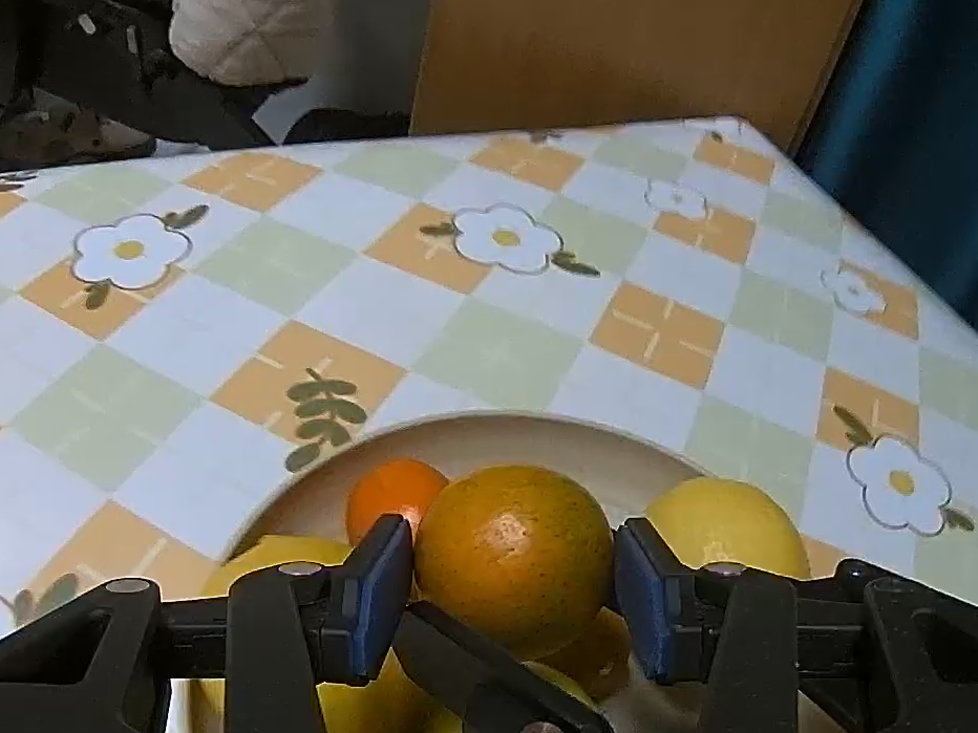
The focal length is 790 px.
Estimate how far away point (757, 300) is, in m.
0.402
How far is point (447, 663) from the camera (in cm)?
13.7
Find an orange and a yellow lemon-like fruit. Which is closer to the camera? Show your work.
Orange: at (513, 546), depth ≈ 14.2 cm
Yellow lemon-like fruit: at (705, 518), depth ≈ 20.8 cm
Depths: 14.2 < 20.8
Closer to the camera: orange
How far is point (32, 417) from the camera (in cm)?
24.7
